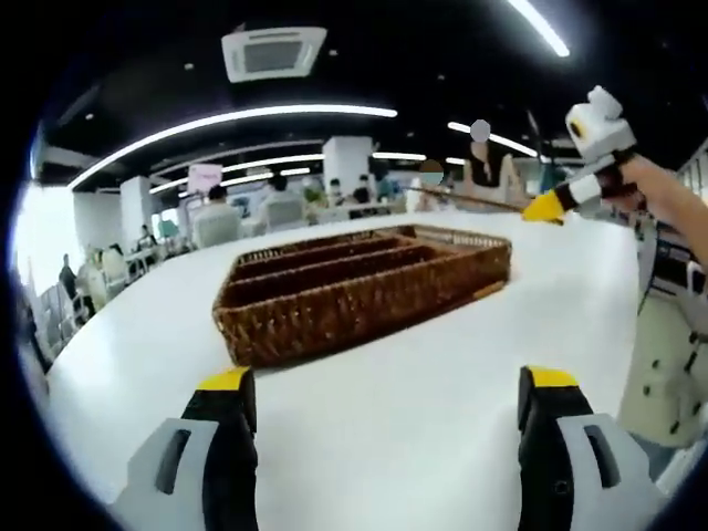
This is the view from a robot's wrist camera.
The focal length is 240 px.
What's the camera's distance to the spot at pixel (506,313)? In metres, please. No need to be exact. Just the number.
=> 0.21
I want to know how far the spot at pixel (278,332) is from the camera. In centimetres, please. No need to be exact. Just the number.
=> 16
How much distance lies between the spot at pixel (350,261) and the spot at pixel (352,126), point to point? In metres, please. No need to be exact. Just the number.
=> 4.33
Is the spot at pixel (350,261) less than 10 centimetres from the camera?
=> nope
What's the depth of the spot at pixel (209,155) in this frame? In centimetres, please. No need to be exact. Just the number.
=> 315
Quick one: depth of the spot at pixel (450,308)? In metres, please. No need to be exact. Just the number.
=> 0.23
